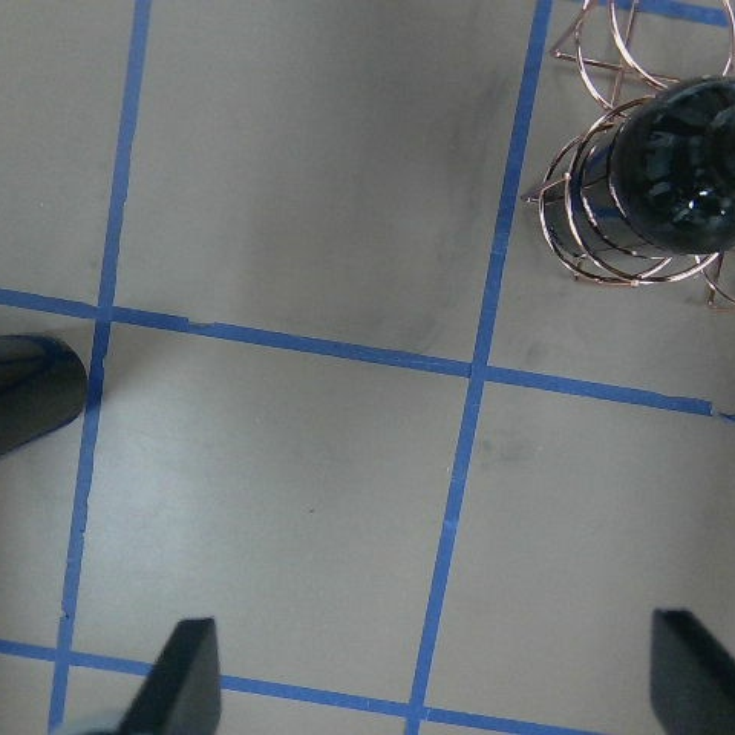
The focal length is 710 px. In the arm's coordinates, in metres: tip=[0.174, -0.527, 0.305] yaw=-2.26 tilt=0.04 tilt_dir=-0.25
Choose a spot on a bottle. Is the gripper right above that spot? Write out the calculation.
Bottle: pixel (688, 176)
Spot straight below the gripper: (404, 429)
Offset right in the picture ≈ 0.109 m
Offset up in the picture ≈ 0.124 m
Picture right, in the arm's axes = (cos(yaw), sin(yaw)) = (cos(-2.26), sin(-2.26)) = (-0.636, -0.772)
Picture up, in the arm's axes = (-sin(yaw), cos(yaw)) = (0.772, -0.636)
Move = offset right × picture right + offset up × picture up = 0.109 × (-0.636, -0.772) + 0.124 × (0.772, -0.636) = (0.026, -0.163) m
New position = tip + move = (0.174, -0.527) + (0.026, -0.163) = (0.200, -0.690) m
Distance to move = √(0.026² + (-0.163)²) = 0.165 m
Lined up (within 0.02 m)? 0.165 ≥ 0.02, so no
